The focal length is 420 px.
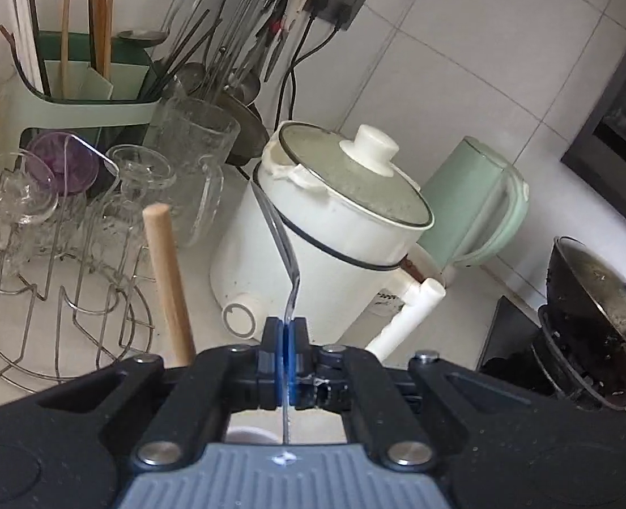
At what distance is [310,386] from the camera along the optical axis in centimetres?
10.4

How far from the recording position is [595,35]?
0.68 m

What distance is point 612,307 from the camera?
50.7 centimetres

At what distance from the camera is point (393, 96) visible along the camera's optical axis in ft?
3.12

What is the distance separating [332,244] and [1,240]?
25.0 cm

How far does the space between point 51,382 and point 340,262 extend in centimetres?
24.8

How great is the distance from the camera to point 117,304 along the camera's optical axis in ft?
1.15

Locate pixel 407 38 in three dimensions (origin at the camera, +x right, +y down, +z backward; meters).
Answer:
(0.230, -0.502, -0.894)

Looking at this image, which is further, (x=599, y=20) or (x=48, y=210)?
(x=599, y=20)

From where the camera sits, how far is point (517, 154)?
843 mm

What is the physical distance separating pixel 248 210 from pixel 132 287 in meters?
0.13

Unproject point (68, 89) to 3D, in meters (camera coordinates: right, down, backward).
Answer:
(-0.231, -0.154, -0.333)

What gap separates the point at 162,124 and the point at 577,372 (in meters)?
0.65

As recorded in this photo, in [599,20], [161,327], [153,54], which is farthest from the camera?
[599,20]

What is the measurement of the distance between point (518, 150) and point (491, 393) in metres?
0.90

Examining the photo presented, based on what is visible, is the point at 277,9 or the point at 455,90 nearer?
the point at 277,9

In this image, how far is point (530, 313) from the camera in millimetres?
855

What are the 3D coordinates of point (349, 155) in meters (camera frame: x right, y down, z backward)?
(0.033, -0.088, -0.369)

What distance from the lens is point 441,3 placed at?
0.83 metres

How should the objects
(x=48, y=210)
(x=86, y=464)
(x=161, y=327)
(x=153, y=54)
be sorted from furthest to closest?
(x=153, y=54), (x=161, y=327), (x=48, y=210), (x=86, y=464)

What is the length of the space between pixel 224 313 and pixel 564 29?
89.1cm

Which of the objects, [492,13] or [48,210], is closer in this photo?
[48,210]

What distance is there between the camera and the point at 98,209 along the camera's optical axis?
0.31 m
